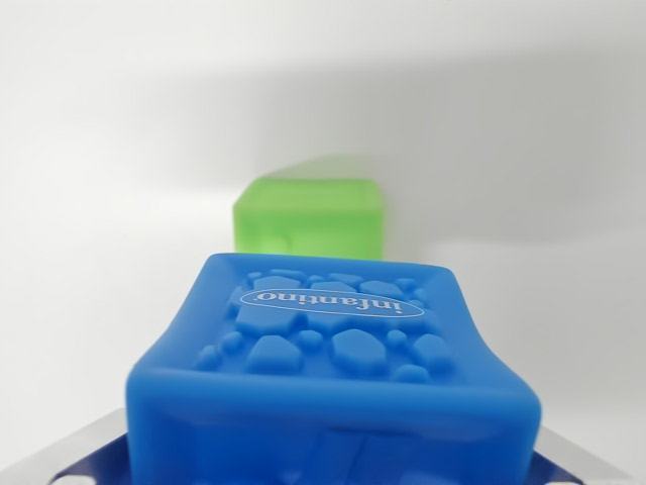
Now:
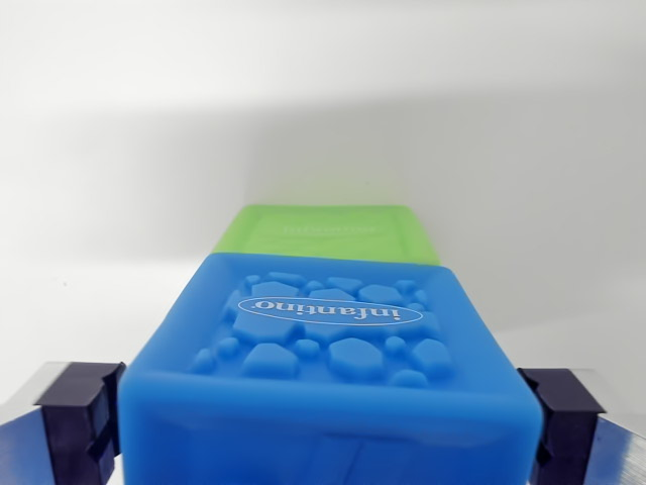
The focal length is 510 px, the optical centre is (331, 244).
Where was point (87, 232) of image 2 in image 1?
[142, 198]
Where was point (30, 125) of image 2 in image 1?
[105, 121]
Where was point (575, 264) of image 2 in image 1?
[495, 223]
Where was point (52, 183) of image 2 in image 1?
[119, 162]
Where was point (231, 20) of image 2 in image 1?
[248, 48]
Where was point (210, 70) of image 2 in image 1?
[233, 82]
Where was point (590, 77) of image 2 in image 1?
[500, 88]
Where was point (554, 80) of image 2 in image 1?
[475, 90]
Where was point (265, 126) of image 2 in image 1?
[271, 122]
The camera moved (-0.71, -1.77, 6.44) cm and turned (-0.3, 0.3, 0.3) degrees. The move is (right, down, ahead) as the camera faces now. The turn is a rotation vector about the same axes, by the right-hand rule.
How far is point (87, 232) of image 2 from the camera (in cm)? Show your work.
In image 1: (142, 198)
Lens distortion: small
With the camera's turn undone = (142, 198) rotated by (0.3, -0.3, -0.3) degrees = (139, 196)
Shift in x = 139 - 87 = 52 px
Pixels from centre = 139 - 331 = -192 px
Depth = (focal length * move right - pixels from centre * move ahead) / shift = (510 * (-0.71) - (-192) * 6.44) / 52 = (-362.1 - (-1236.48)) / 52 = 874.38 / 52 = 16.8 cm
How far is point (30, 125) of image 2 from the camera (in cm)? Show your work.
In image 1: (105, 121)
Lens distortion: small
With the camera's turn undone = (105, 121) rotated by (0.3, -0.3, -0.3) degrees = (101, 119)
Shift in x = 101 - 30 = 71 px
Pixels from centre = 101 - 331 = -230 px
Depth = (focal length * move right - pixels from centre * move ahead) / shift = (510 * (-0.71) - (-230) * 6.44) / 71 = (-362.1 - (-1481.2)) / 71 = 1119.1 / 71 = 15.8 cm
